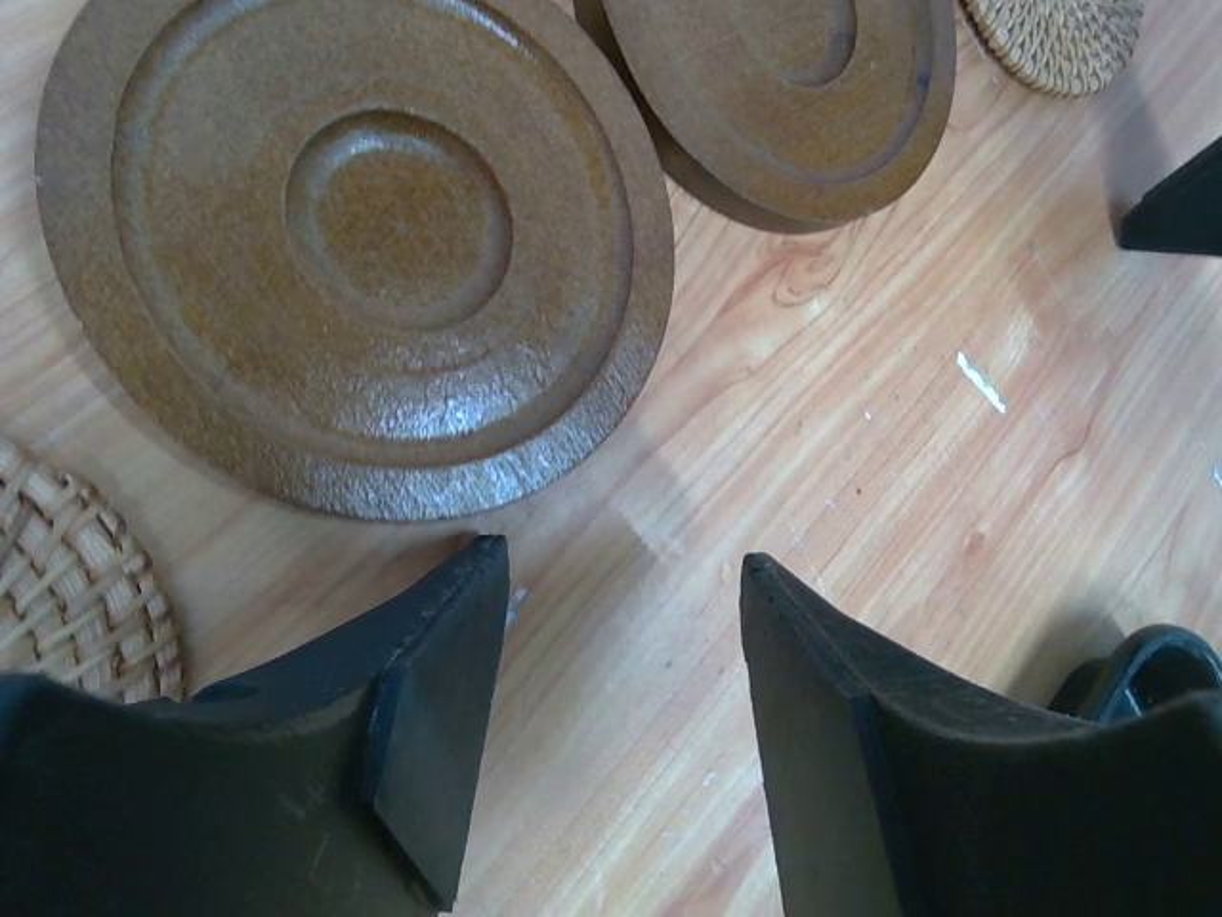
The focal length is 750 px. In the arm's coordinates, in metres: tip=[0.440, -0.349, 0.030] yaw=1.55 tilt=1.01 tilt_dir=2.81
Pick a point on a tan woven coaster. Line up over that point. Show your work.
Tan woven coaster: pixel (86, 619)
Where the gripper would land: (590, 553)
Error right in the image ≈ -0.090 m
Error up in the image ≈ -0.011 m
Image right, in the arm's axes = (cos(yaw), sin(yaw)) = (cos(1.55), sin(1.55)) = (0.021, 1.000)
Image up, in the arm's axes = (-sin(yaw), cos(yaw)) = (-1.000, 0.021)
Move = error right · image right + error up · image up = -0.090 · (0.021, 1.000) + (-0.011) · (-1.000, 0.021) = (0.009, -0.090) m
Goal = tip + move = (0.440, -0.349) + (0.009, -0.090) = (0.449, -0.439) m
Distance to move = √(0.009² + (-0.090)²) = 0.090 m
Lined up before the move (within 0.02 m)? 0.090 ≥ 0.02, so no
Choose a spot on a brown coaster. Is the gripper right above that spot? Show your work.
Brown coaster: pixel (363, 243)
Where the gripper would land: (590, 553)
Error right in the image ≈ -0.051 m
Error up in the image ≈ 0.056 m
Image right, in the arm's axes = (cos(yaw), sin(yaw)) = (cos(1.55), sin(1.55)) = (0.021, 1.000)
Image up, in the arm's axes = (-sin(yaw), cos(yaw)) = (-1.000, 0.021)
Move = error right · image right + error up · image up = -0.051 · (0.021, 1.000) + 0.056 · (-1.000, 0.021) = (-0.057, -0.050) m
Goal = tip + move = (0.440, -0.349) + (-0.057, -0.050) = (0.383, -0.399) m
Distance to move = √((-0.057)² + (-0.050)²) = 0.076 m
Lined up (within 0.02 m)? 0.076 ≥ 0.02, so no
